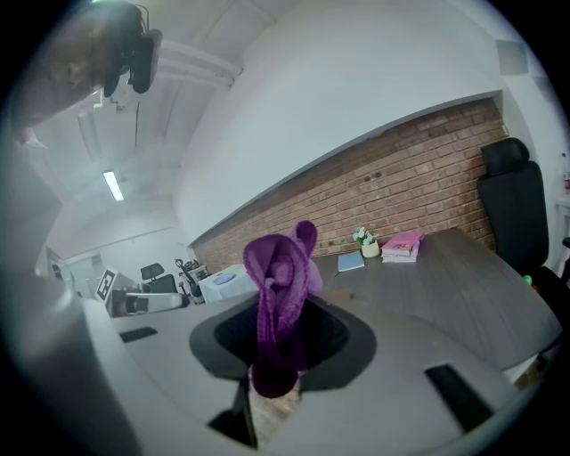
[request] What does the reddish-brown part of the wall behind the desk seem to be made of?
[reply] Brick, or a brick-look covering
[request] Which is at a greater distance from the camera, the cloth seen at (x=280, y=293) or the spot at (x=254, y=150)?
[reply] The spot at (x=254, y=150)
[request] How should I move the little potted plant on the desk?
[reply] Hold it by the pot rather than the flowers or leaves, and keep it upright.
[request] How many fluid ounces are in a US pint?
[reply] 16 fluid ounces
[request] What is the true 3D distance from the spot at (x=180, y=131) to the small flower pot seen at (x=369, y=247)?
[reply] 284.2 cm
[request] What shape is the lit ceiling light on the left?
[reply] A long, thin rectangle
